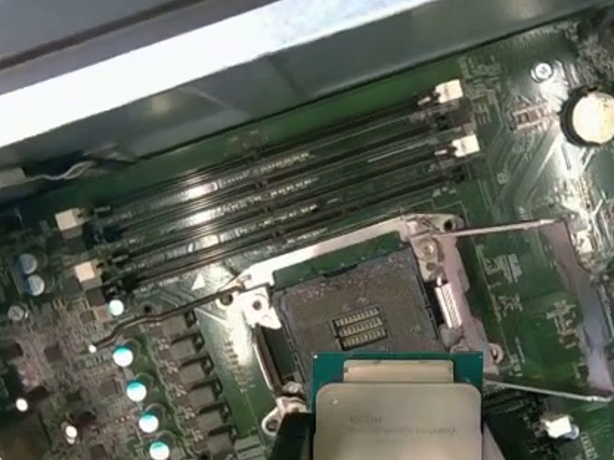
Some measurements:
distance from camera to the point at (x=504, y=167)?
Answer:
22.6 centimetres
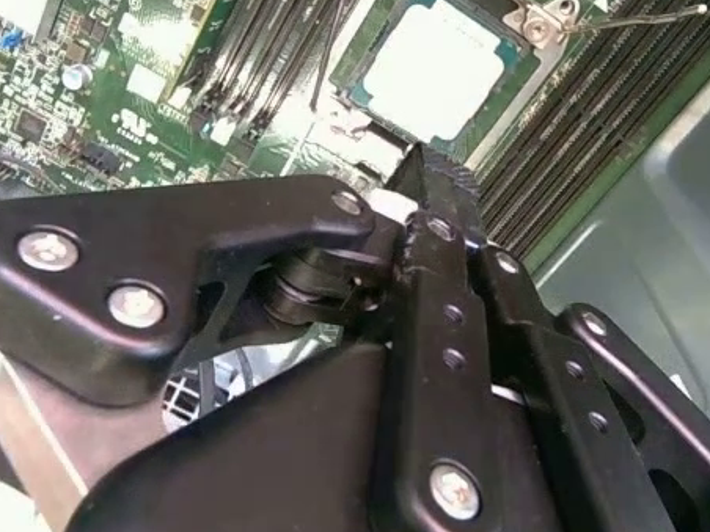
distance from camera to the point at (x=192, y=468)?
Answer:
6.4 centimetres
